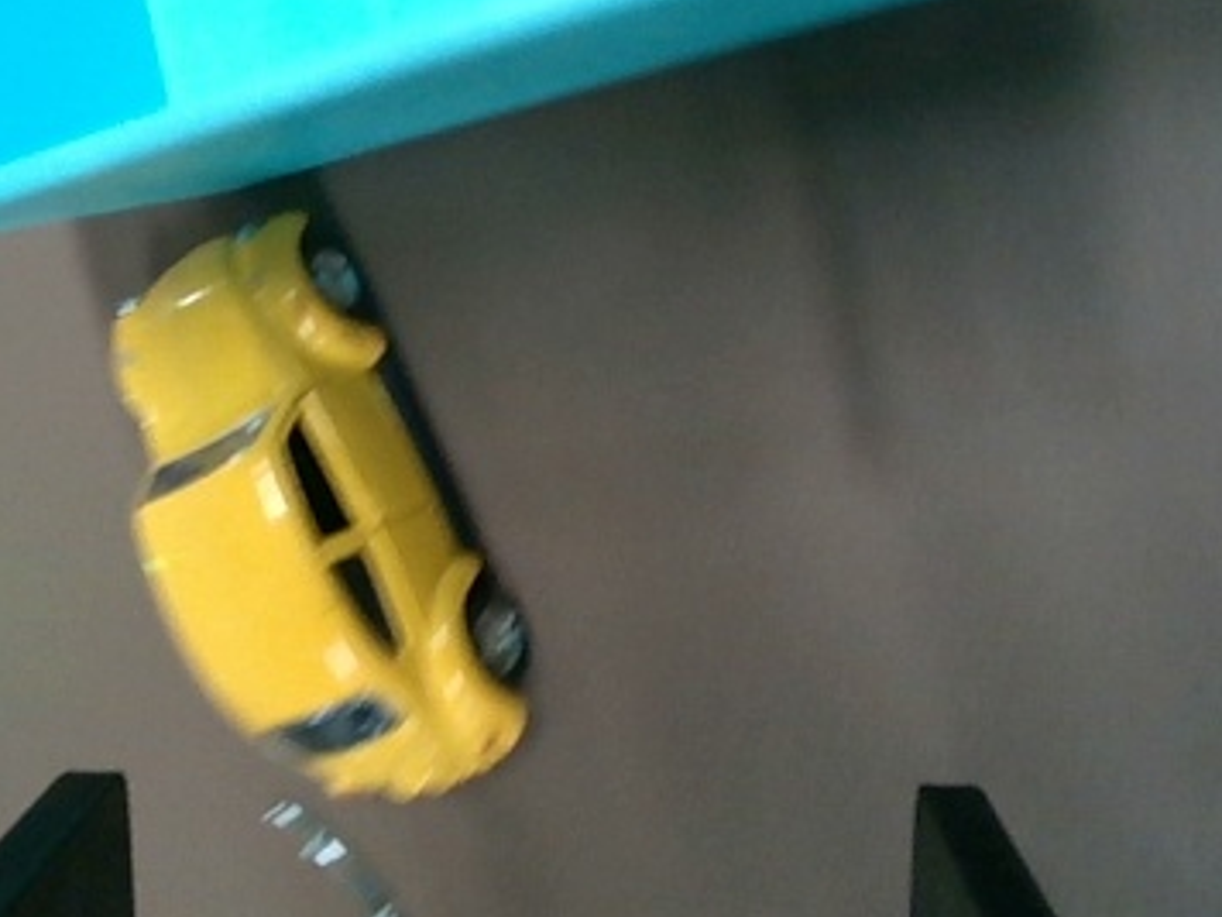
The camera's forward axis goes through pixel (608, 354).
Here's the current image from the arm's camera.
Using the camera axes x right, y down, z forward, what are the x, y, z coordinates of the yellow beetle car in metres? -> (-0.046, 0.040, 0.217)
